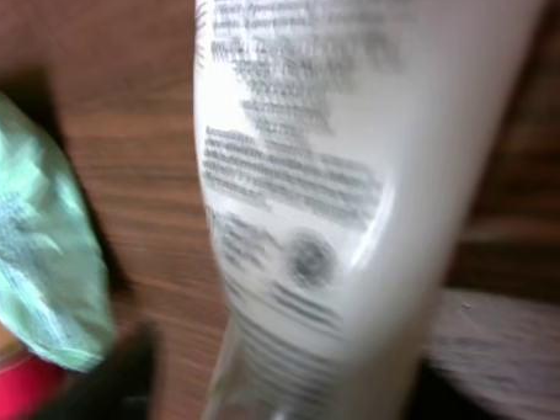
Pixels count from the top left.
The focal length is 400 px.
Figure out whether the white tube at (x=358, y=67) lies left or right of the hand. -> Confirmed: right.
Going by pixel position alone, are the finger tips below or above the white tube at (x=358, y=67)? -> The finger tips appear below the white tube at (x=358, y=67) in the shot.
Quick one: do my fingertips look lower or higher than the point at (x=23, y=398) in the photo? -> The fingertips are higher in the photo.
